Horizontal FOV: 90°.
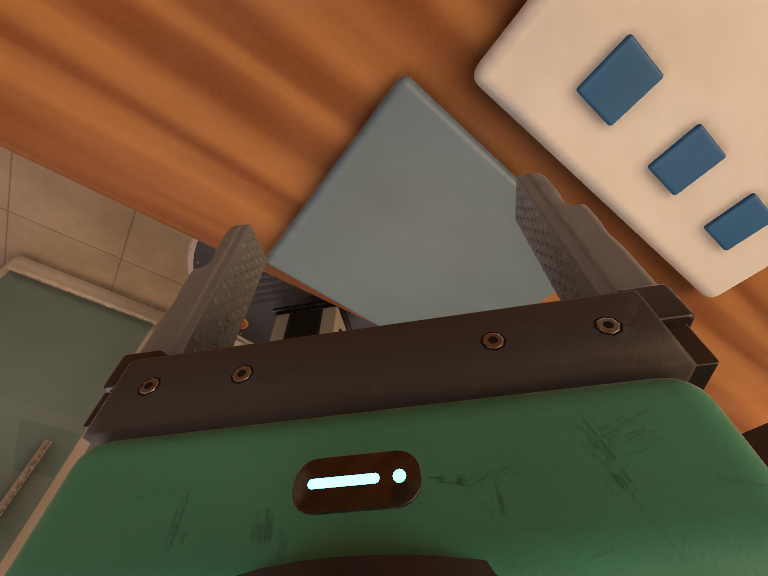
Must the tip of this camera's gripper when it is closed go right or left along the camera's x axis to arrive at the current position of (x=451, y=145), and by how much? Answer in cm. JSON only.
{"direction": "right", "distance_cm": 3.3}

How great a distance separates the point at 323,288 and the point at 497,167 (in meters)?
0.124

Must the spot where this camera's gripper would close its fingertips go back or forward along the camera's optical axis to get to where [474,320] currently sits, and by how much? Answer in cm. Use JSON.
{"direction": "back", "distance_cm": 8.5}

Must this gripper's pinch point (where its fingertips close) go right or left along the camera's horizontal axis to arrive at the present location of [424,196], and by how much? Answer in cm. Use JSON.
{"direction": "right", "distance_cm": 2.2}

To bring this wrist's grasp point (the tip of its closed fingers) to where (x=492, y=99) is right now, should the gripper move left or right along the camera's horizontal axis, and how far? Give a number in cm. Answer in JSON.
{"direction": "right", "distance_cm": 5.2}

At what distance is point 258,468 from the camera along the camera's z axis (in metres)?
0.060

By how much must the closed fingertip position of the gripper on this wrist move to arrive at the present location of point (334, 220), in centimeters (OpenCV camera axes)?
(-2.7, -0.9, 4.8)

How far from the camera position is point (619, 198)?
20.0 centimetres

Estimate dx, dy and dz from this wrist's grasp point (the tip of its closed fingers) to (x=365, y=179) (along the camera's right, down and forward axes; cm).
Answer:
(-0.9, -2.7, 3.3)

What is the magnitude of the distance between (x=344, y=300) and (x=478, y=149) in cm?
12.2

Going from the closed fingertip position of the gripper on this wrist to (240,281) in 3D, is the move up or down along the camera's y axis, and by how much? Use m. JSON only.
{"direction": "down", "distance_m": 0.026}

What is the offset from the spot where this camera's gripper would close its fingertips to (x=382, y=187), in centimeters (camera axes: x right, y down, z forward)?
(0.0, -2.4, 3.6)

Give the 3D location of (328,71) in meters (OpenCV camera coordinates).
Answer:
(-0.025, -0.098, 0.171)

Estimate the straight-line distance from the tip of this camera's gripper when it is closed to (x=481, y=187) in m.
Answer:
0.068

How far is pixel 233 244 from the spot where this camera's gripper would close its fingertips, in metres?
0.061

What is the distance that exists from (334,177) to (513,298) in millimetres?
138

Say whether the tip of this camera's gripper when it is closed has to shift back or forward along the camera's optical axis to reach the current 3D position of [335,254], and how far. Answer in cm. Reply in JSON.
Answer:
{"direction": "forward", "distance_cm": 6.3}

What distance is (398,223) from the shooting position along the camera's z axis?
21.2cm

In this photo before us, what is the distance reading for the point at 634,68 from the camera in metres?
0.159

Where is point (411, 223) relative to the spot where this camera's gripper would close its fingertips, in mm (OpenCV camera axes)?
(16, -7, 50)
